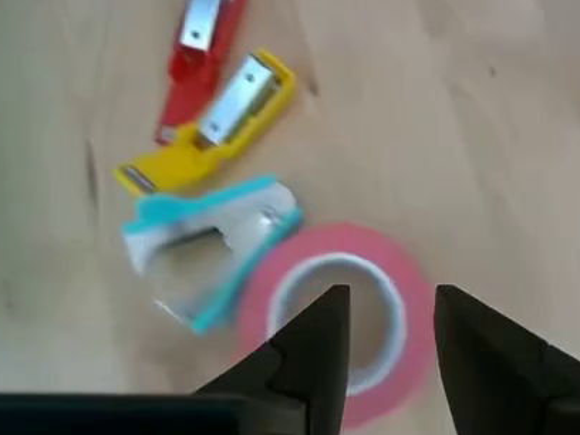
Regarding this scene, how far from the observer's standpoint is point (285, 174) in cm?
18.0

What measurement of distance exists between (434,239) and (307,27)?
10.0cm

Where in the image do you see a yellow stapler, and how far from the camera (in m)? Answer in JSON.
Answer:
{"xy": [209, 124], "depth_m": 0.173}

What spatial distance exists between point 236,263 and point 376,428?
77 mm

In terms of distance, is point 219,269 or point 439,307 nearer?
point 439,307

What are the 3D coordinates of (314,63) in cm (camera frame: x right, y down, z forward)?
(1.0, -6.2, 18.7)

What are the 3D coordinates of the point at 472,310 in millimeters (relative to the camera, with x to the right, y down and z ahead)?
(35, 18, 85)

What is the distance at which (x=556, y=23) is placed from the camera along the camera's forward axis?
180 mm

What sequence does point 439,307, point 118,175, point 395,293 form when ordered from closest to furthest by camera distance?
point 439,307
point 395,293
point 118,175

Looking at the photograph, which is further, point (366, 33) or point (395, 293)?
point (366, 33)

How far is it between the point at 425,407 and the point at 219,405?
146 millimetres

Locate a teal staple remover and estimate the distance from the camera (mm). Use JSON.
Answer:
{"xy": [205, 243], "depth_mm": 177}

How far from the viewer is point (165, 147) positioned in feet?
0.583

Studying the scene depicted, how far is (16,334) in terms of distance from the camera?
0.585 feet

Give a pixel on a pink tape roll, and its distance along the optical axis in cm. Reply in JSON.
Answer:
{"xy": [341, 239], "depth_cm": 16.3}

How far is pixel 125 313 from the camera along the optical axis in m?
0.176

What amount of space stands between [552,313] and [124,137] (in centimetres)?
17.7

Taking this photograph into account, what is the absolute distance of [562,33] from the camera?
0.179 meters

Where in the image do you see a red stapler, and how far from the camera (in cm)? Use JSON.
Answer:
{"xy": [203, 39], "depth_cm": 17.8}

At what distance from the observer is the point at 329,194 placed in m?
0.177

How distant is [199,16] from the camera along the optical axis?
0.586 feet
